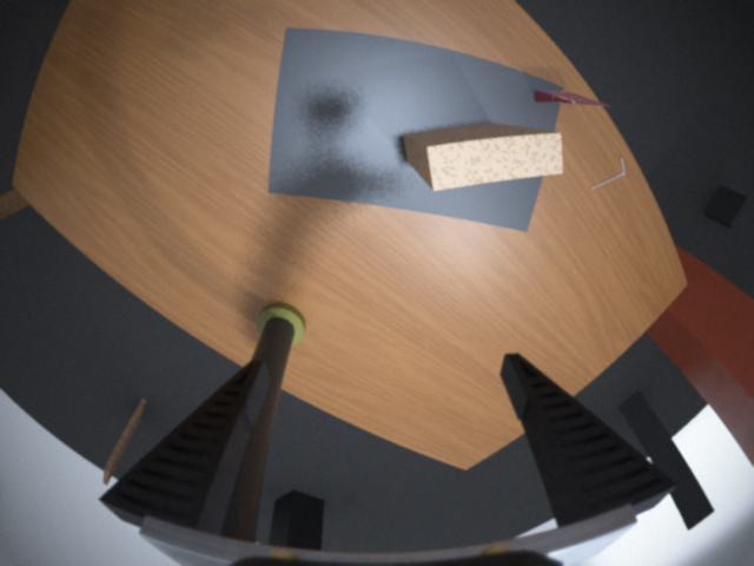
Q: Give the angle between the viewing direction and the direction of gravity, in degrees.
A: 29
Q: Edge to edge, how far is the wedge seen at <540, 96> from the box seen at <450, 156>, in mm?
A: 82
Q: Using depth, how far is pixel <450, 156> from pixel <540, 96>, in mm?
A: 266
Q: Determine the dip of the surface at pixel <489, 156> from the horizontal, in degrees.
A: 0
